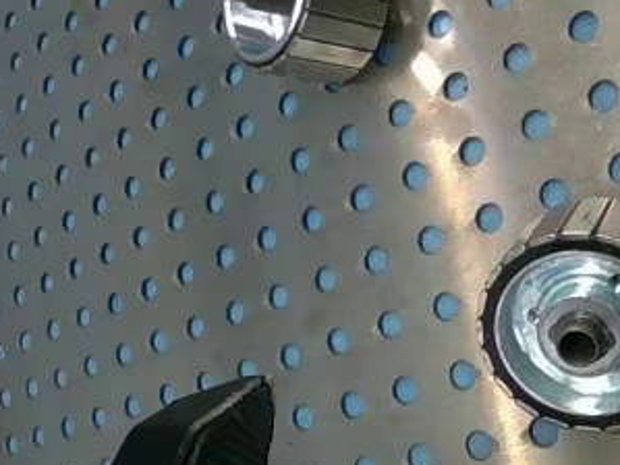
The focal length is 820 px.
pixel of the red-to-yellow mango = Red-to-yellow mango not found
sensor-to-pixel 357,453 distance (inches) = 8
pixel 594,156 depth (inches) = 6
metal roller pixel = 592,341
